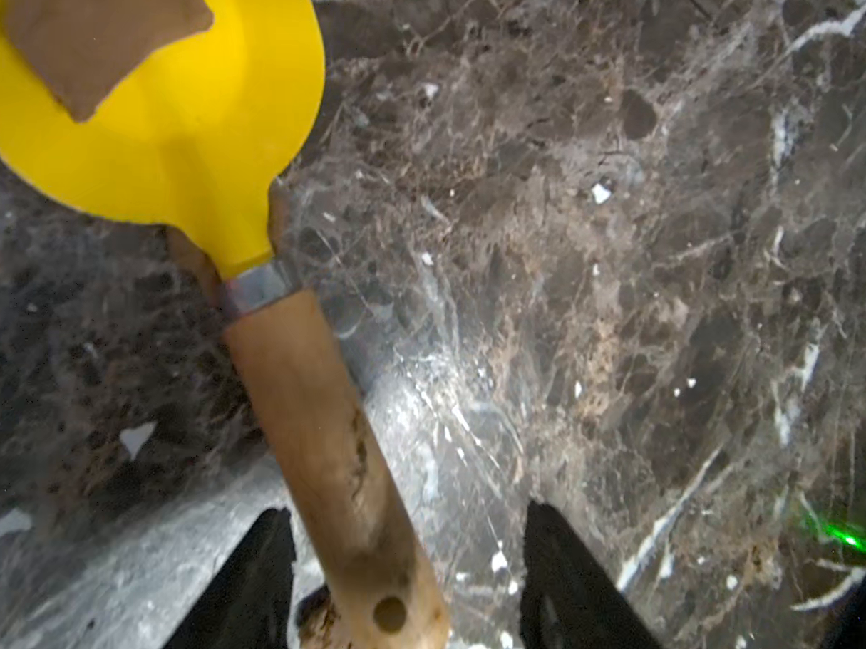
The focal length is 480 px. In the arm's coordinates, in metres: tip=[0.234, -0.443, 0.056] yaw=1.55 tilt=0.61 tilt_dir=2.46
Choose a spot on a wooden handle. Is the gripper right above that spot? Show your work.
Wooden handle: at (320, 432)
Spot straight below the gripper: (388, 508)
Error right in the image ≈ -0.014 m
Error up in the image ≈ 0.016 m
Image right, in the arm's axes = (cos(yaw), sin(yaw)) = (cos(1.55), sin(1.55)) = (0.021, 1.000)
Image up, in the arm's axes = (-sin(yaw), cos(yaw)) = (-1.000, 0.021)
Move = error right × image right + error up × image up = -0.014 × (0.021, 1.000) + 0.016 × (-1.000, 0.021) = (-0.016, -0.014) m
Target = tip + move = (0.234, -0.443) + (-0.016, -0.014) = (0.218, -0.457) m
Distance to move = √((-0.016)² + (-0.014)²) = 0.021 m
Lined up (within 0.02 m)? 0.021 ≥ 0.02, so no
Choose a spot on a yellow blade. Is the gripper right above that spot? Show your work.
Yellow blade: at (221, 97)
Spot straight below the gripper: (388, 508)
Error right in the image ≈ -0.032 m
Error up in the image ≈ 0.084 m
Image right, in the arm's axes = (cos(yaw), sin(yaw)) = (cos(1.55), sin(1.55)) = (0.021, 1.000)
Image up, in the arm's axes = (-sin(yaw), cos(yaw)) = (-1.000, 0.021)
Move = error right × image right + error up × image up = -0.032 × (0.021, 1.000) + 0.084 × (-1.000, 0.021) = (-0.085, -0.030) m
Target = tip + move = (0.234, -0.443) + (-0.085, -0.030) = (0.149, -0.473) m
Distance to move = √((-0.085)² + (-0.030)²) = 0.090 m
Lined up (within 0.02 m)? 0.090 ≥ 0.02, so no
